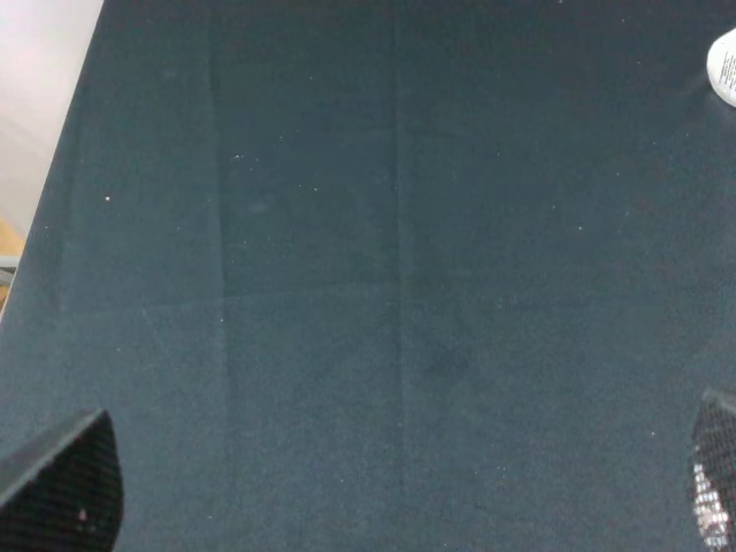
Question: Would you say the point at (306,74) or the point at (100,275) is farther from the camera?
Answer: the point at (306,74)

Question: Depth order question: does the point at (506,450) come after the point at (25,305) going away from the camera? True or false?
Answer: false

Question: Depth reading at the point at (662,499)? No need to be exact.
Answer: about 32 cm

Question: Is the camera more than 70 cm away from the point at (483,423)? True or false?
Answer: false

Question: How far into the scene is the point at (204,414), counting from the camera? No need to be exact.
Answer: about 36 cm

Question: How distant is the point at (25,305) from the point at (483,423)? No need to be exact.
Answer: about 26 cm

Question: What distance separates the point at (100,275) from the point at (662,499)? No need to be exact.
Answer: about 32 cm

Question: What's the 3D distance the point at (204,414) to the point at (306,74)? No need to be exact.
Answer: about 25 cm

